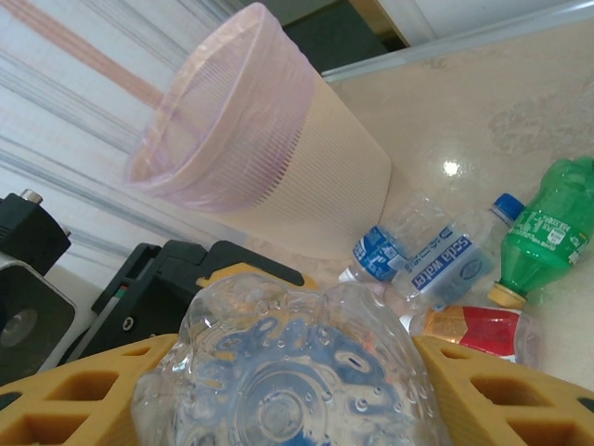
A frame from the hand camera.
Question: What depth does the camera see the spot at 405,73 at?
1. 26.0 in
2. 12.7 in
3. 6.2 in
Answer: 1

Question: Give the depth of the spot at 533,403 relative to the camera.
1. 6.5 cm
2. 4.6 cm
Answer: 1

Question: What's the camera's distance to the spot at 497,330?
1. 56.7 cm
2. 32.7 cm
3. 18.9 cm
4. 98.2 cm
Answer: 2

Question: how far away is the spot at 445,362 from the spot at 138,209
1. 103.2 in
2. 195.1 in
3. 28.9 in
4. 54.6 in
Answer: 3

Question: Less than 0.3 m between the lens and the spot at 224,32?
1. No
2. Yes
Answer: 1

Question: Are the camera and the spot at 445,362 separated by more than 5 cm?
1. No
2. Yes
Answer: 2

